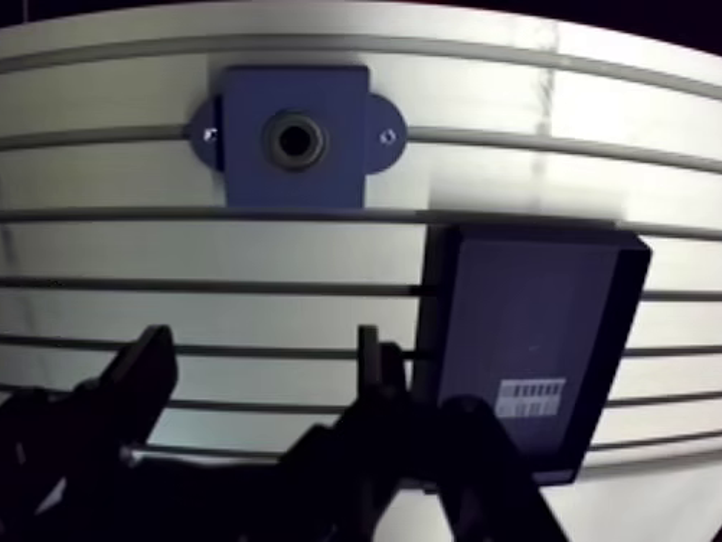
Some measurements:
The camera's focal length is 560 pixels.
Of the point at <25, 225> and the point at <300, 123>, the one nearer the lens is the point at <300, 123>.
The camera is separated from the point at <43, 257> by 32.7 centimeters.
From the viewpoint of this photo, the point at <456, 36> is 27.6 centimeters away.
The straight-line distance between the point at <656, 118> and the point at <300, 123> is 21.5 centimeters.
